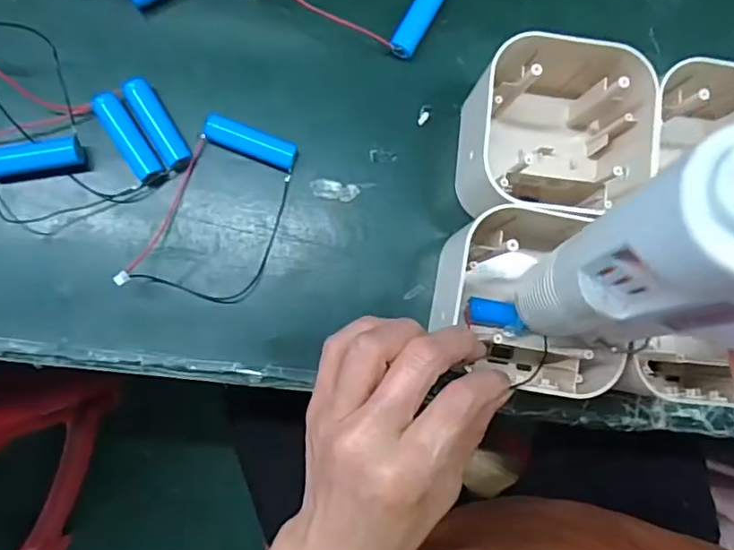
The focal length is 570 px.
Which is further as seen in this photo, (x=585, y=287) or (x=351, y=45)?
(x=351, y=45)

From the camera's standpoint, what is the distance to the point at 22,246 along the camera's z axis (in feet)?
1.005

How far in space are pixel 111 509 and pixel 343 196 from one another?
961 millimetres

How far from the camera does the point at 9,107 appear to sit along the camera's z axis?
11.70 inches

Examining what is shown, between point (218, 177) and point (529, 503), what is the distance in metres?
0.332

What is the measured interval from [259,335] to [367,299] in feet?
0.216

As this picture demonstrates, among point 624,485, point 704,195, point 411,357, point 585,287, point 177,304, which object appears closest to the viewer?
point 704,195

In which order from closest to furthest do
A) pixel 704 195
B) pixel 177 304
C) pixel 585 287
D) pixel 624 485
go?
pixel 704 195
pixel 585 287
pixel 177 304
pixel 624 485

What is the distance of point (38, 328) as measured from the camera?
30.4 cm

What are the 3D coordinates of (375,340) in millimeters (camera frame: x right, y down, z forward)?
(4, 27, 236)

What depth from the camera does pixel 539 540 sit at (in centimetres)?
39.8

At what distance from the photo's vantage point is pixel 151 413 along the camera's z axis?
3.615 ft

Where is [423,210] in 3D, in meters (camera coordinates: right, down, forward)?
(0.033, -0.038, 0.336)

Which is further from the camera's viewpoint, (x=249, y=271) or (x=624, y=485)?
(x=624, y=485)

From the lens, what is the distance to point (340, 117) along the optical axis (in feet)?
1.086

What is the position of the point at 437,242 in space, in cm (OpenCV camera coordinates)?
(4.2, -1.9, 33.7)

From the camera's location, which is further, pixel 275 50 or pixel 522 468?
pixel 522 468

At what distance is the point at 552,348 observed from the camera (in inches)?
11.42

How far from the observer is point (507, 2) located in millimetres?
350

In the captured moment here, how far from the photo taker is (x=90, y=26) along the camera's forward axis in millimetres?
326

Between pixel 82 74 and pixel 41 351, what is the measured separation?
0.153 m

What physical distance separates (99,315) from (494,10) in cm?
29.0

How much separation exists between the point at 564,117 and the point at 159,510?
3.470 feet
